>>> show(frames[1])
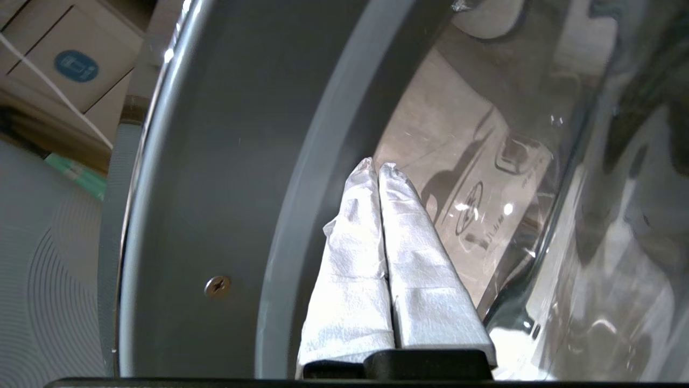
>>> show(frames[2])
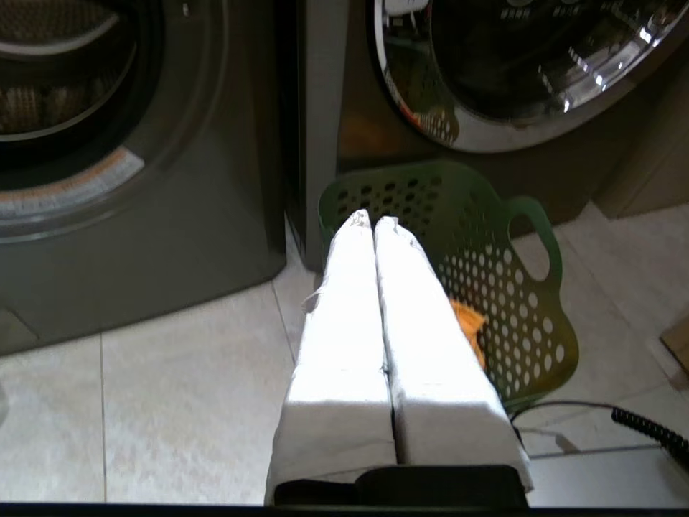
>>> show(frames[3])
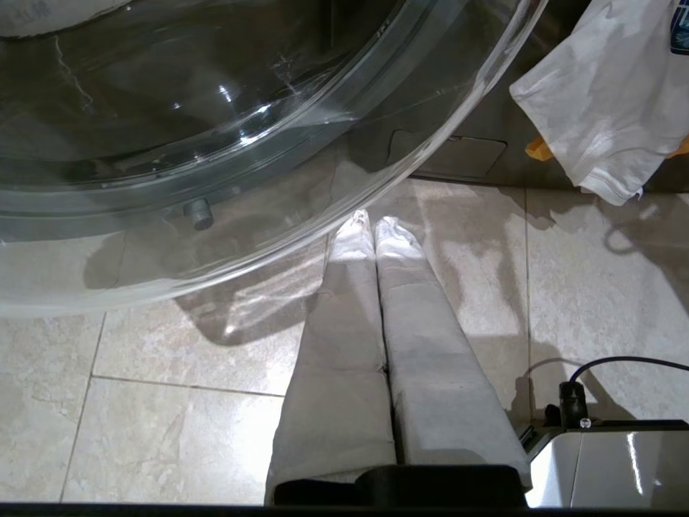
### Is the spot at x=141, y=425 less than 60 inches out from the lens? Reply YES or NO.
YES

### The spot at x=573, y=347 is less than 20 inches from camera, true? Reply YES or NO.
NO

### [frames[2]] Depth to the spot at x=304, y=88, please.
Maybe 24.9 inches.

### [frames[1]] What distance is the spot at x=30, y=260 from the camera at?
39.4 inches from the camera.

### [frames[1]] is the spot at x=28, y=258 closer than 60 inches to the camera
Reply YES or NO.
YES

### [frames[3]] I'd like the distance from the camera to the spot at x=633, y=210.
Depth: 33.0 inches.

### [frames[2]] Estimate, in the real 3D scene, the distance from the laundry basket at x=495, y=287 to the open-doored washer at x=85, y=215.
Somewhere around 24.4 inches.

